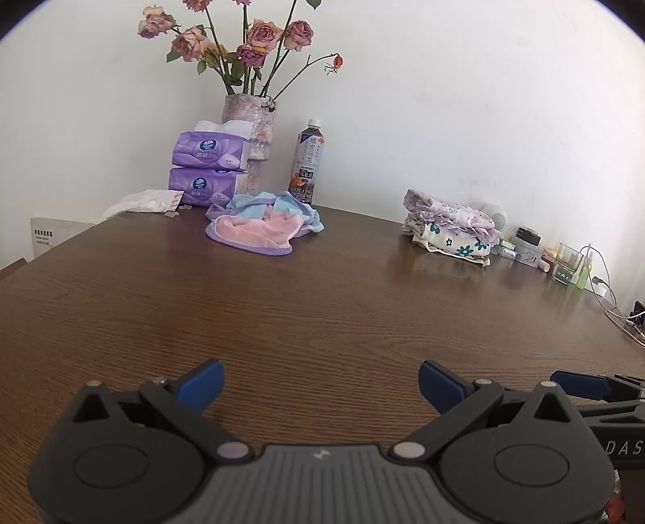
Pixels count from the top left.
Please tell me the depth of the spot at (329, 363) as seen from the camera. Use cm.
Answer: 20.0 cm
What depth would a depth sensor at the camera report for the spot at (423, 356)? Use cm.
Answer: 22.9 cm
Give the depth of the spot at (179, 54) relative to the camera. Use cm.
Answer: 37.6 cm
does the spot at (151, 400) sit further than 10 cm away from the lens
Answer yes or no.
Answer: no
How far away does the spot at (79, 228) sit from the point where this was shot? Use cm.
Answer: 74.1 cm
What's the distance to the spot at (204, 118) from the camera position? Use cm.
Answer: 63.6 cm
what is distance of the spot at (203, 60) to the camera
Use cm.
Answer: 41.9 cm
